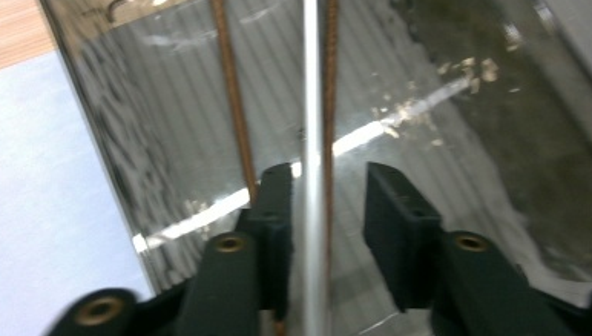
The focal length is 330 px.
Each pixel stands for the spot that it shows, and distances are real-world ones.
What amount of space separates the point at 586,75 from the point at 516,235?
0.317 ft

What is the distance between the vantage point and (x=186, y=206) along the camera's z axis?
0.580 ft

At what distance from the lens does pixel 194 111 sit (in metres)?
0.189

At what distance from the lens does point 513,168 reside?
6.02 inches

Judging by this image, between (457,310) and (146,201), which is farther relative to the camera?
(146,201)

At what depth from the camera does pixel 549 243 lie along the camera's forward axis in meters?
0.156

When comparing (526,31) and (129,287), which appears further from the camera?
(129,287)

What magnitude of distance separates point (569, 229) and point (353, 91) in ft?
0.402

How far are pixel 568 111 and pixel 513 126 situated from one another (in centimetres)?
2.1

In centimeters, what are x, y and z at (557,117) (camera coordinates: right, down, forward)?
(10.0, -1.9, 12.4)

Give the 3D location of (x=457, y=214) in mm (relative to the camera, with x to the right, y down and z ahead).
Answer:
(90, 26, 182)

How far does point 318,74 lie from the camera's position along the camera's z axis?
7.72 inches

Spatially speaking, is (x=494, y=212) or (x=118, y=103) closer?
(x=118, y=103)

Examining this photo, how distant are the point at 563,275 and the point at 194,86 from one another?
23.1 centimetres

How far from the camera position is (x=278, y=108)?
0.191 meters

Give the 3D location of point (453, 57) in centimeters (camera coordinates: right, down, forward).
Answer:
(7.8, -5.5, 16.2)

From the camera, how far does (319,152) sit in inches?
7.34

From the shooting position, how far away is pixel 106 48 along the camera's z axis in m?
0.178

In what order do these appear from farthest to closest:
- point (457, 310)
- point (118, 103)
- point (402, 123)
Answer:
point (402, 123) → point (118, 103) → point (457, 310)

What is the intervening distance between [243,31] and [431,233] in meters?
0.171

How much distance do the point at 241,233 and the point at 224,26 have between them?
164 millimetres

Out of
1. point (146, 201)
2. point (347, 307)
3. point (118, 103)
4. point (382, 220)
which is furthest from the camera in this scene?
point (347, 307)

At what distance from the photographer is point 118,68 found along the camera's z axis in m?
0.183
